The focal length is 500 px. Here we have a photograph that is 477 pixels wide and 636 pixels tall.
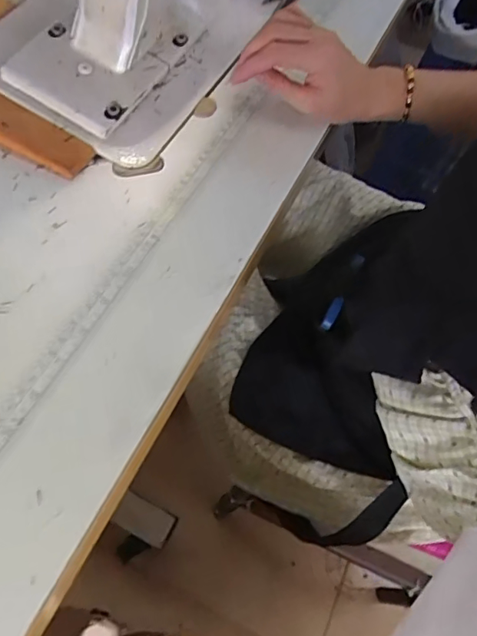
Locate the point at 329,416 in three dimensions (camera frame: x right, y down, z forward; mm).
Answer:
(93, 100, 517)

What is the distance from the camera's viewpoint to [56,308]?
33.3 cm

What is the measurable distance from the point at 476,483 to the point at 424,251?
205mm

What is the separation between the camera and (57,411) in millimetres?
306

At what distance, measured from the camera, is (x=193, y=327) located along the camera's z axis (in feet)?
1.12

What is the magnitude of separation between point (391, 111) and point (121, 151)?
0.23m

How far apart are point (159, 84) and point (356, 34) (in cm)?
22.1

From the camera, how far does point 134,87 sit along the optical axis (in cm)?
41.2

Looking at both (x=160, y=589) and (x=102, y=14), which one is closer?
(x=102, y=14)

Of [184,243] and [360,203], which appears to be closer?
[184,243]

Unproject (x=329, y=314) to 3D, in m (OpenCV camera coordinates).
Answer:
(0.083, -0.003, 0.465)

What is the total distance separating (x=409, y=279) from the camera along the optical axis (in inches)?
16.42

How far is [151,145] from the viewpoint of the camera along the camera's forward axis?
40.5 centimetres

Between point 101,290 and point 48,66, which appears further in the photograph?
point 48,66

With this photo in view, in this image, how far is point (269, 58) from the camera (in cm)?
40.1

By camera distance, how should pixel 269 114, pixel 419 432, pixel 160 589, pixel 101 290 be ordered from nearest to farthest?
pixel 419 432 → pixel 101 290 → pixel 269 114 → pixel 160 589

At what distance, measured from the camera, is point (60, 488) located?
0.29 meters

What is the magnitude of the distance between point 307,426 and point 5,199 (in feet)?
1.16

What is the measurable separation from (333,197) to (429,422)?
15.50 inches

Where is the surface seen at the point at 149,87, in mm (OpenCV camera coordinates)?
(-76, -197, 421)

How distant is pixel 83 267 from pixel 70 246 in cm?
2.1

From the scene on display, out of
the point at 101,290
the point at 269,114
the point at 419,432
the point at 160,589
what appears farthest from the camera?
the point at 160,589

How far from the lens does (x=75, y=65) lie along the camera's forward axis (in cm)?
40.5
